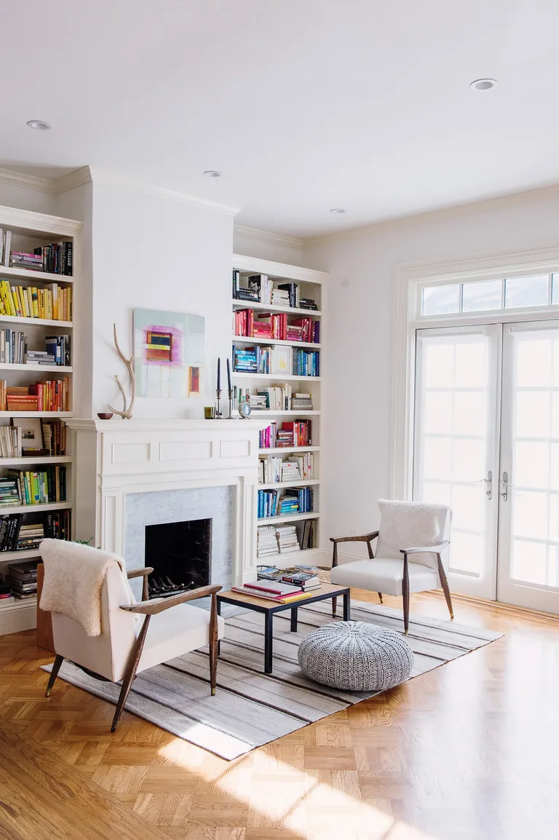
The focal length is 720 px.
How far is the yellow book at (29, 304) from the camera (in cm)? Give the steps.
Opposite edges: (28, 286), (30, 317)
True span ≈ 20.1 cm
Span in the image = sqrt((30 - 28)^2 + (317 - 286)^2) = 31 px
Distance = focal length * true span / span in the image = 720 * 20.1 / 31 = 466.8 cm
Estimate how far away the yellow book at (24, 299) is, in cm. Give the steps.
Opposite edges: (22, 286), (27, 317)
True span ≈ 20.2 cm
Span in the image = sqrt((27 - 22)^2 + (317 - 286)^2) = 31 px
Distance = focal length * true span / span in the image = 720 * 20.2 / 31 = 469.2 cm
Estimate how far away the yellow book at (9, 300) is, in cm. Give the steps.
Opposite edges: (8, 281), (7, 315)
True span ≈ 22.4 cm
Span in the image = sqrt((8 - 7)^2 + (315 - 281)^2) = 34 px
Distance = focal length * true span / span in the image = 720 * 22.4 / 34 = 474.4 cm
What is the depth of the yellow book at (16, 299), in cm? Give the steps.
Opposite edges: (16, 286), (16, 316)
True span ≈ 19.5 cm
Span in the image = 316 - 286 = 30 px
Distance = focal length * true span / span in the image = 720 * 19.5 / 30 = 468.0 cm
